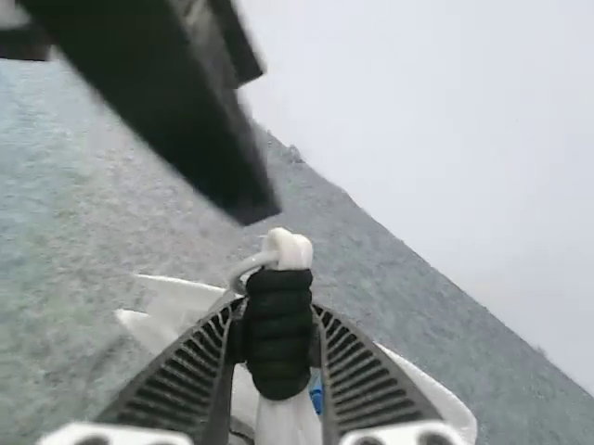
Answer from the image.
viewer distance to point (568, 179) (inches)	16
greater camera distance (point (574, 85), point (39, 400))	point (574, 85)
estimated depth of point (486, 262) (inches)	18
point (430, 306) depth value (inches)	17
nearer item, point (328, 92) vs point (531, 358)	point (531, 358)
